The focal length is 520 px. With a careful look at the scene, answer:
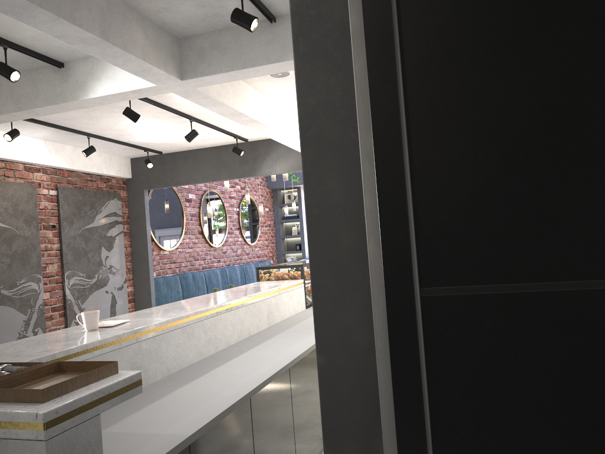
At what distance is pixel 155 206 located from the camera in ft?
28.4

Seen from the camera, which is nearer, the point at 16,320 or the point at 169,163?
the point at 16,320

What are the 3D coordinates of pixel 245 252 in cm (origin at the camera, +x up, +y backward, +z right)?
(-46, -1205, -131)

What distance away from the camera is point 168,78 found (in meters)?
3.58

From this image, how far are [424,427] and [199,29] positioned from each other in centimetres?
322

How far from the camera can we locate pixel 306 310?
5.14m

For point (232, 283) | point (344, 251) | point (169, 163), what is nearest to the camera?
point (344, 251)

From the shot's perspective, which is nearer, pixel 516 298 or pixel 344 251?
pixel 516 298

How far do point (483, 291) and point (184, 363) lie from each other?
7.82ft

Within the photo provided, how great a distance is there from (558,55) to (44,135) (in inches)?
249

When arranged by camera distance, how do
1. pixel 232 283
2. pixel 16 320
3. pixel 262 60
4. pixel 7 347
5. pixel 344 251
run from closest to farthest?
pixel 344 251, pixel 7 347, pixel 262 60, pixel 16 320, pixel 232 283

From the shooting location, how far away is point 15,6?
2412mm

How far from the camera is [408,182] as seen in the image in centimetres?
98

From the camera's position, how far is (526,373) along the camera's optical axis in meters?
0.93

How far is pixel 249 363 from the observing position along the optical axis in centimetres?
300

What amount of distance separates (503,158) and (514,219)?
11 centimetres

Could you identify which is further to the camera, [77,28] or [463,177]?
[77,28]

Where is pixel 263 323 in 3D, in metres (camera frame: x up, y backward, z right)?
(-0.73, -4.19, -0.31)

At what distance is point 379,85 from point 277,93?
434 cm

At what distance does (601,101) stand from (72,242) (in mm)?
6836

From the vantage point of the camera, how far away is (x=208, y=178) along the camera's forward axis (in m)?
7.59

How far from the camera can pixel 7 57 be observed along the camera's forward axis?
3759 mm

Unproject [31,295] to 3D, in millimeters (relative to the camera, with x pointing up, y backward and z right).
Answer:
(-732, -6059, -3139)
